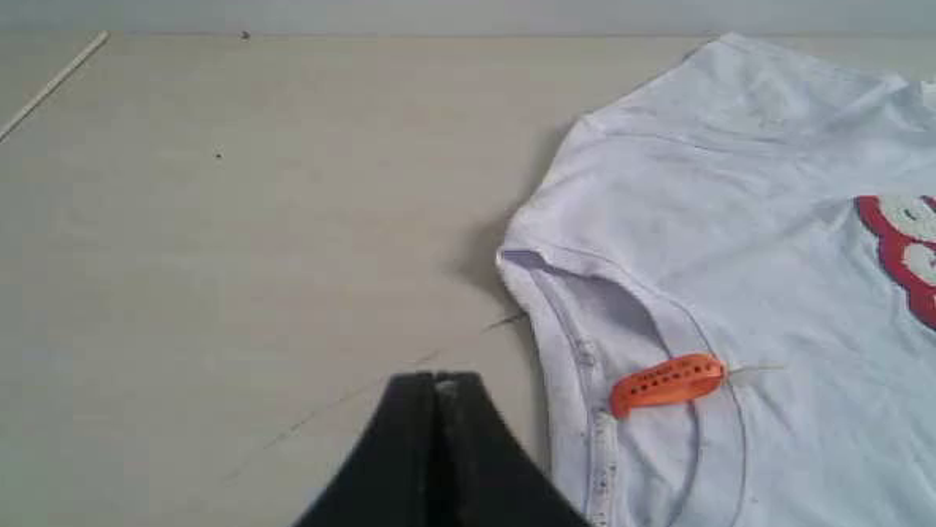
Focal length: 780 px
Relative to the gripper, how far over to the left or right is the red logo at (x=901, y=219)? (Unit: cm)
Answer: 25.5 cm to the right to line up with the red logo at (x=901, y=219).
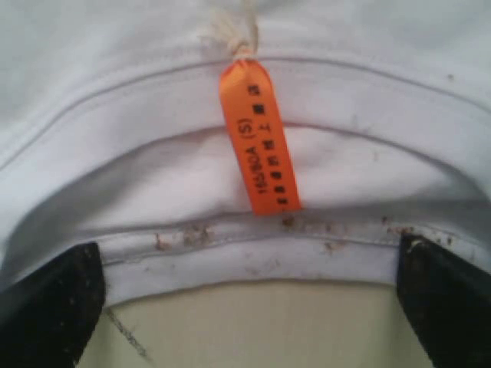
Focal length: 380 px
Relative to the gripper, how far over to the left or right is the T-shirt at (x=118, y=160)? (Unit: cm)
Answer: 4.0 cm to the left to line up with the T-shirt at (x=118, y=160).
